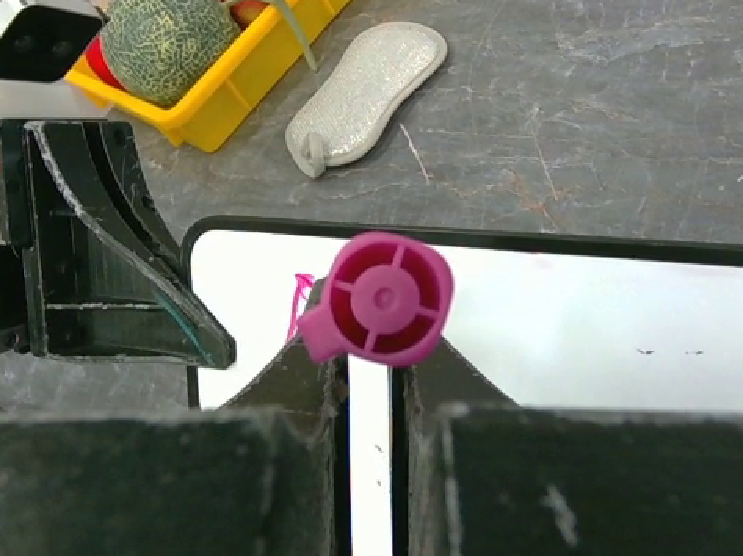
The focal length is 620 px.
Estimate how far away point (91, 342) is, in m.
0.261
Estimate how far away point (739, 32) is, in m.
0.399
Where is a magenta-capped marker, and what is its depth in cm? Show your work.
Location: (381, 310)
Endpoints: (321, 296), (450, 302)
Apparent span = √((450 − 321)² + (302 − 296)²) = 129 px
Physical span ≈ 1.7 cm
Depth = focal length × physical span ÷ apparent span = 620 × 1.7 ÷ 129 = 8.2 cm
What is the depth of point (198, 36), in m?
0.489
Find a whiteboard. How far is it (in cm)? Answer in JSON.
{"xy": [569, 332], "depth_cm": 18.8}
